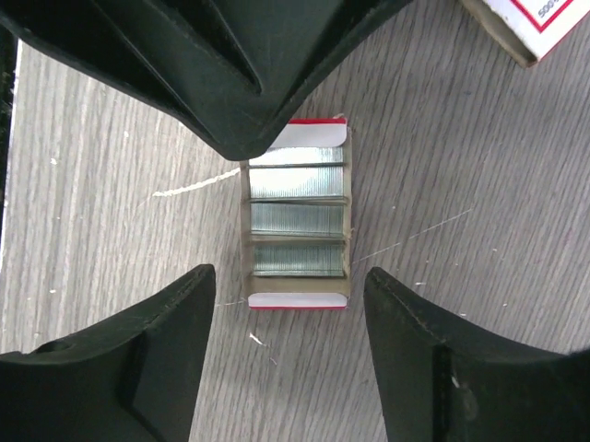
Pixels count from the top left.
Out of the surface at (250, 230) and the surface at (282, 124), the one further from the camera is the surface at (250, 230).
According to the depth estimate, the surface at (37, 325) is seventeen centimetres from the camera.
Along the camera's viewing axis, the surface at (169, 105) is nine centimetres out.
